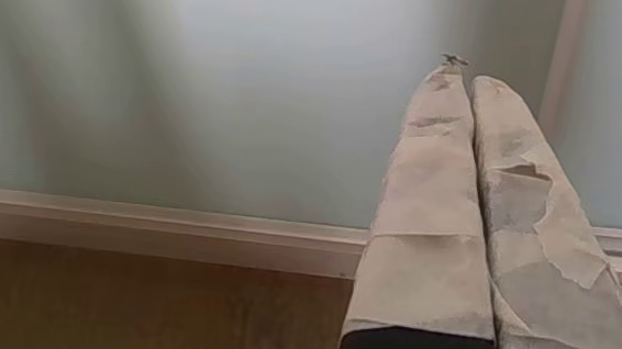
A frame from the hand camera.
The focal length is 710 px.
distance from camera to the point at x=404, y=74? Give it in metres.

About 0.624 metres.

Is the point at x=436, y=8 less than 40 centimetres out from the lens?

No.

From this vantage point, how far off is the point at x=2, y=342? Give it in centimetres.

About 87.7 centimetres.

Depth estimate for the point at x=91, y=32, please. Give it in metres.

About 0.670 metres.

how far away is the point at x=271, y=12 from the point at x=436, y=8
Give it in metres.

About 0.140 metres.

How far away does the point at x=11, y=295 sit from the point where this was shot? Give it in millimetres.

About 915 millimetres.

